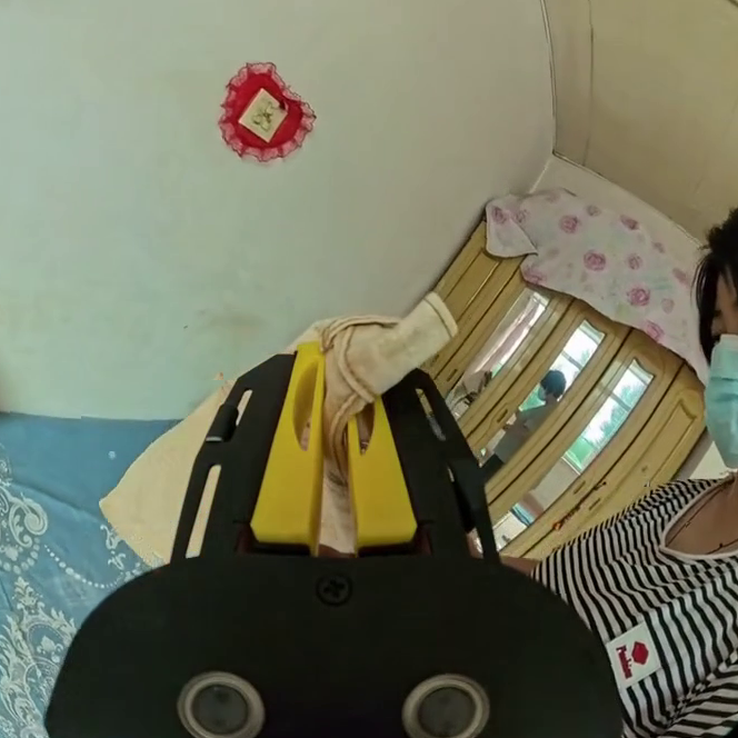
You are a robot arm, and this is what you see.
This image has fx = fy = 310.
Prompt: Along the viewing direction, how far away is the spot at [228, 288] in cm? A rough figure will do. Write numbers in words.
Response: one hundred one centimetres

Prompt: Is the spot at [208, 202] at less than 36 centimetres from the camera?
Response: no

Prompt: What's the camera's distance to the spot at [552, 156] in cm? A rough figure will do. Write numbers in words.
Response: one hundred ninety-six centimetres

Prompt: Camera distance of the spot at [73, 375] in cm? A rough figure will do. Write numbers in words.
Response: seventy-one centimetres

Prompt: how far away is the spot at [495, 203] from the camera in this shot
Use cm. A rough figure will do. Write numbers in words.
Response: one hundred seventy-eight centimetres

Prompt: What's the z-distance of the spot at [270, 332] from the camera in cm? A rough figure will do. Write numbers in words.
Response: one hundred twenty-eight centimetres

Prompt: Checking: how far is the spot at [228, 288] from the spot at [495, 203] in cm? A rough figure will do. Write numbers in words.
Response: one hundred seventy-two centimetres

